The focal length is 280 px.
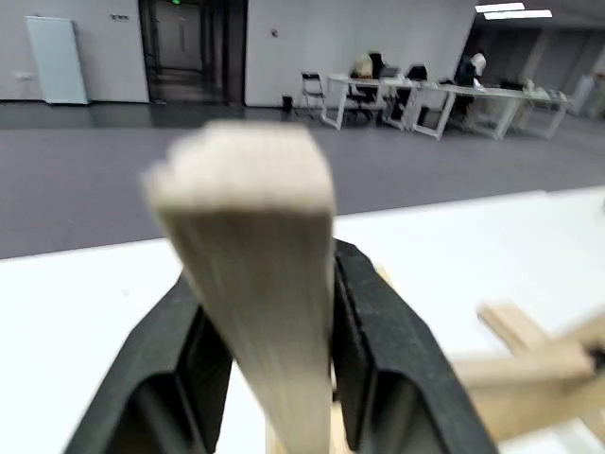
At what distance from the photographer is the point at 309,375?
0.222 ft

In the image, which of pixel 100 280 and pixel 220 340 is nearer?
pixel 220 340

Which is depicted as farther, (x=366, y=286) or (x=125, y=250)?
(x=125, y=250)

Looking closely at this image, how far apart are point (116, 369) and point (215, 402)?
2.5 centimetres

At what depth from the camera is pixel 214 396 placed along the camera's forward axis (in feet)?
0.218

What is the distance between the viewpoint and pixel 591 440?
195mm

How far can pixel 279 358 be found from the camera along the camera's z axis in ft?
0.210

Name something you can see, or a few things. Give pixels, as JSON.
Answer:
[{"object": "upright leg", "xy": [256, 284]}]

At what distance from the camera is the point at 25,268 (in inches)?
11.29

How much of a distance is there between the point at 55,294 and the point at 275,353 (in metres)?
0.299

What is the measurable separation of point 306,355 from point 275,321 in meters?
0.013

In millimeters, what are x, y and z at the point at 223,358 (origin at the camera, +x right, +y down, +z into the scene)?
(-18, 30, 70)

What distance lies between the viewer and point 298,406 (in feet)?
0.249

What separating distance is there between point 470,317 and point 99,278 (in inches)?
14.89

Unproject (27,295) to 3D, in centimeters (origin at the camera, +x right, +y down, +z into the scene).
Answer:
(-24.6, 5.5, 26.1)

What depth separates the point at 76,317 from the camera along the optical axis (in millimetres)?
249

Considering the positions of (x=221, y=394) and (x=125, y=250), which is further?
(x=125, y=250)

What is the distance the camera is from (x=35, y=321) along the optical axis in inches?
9.51
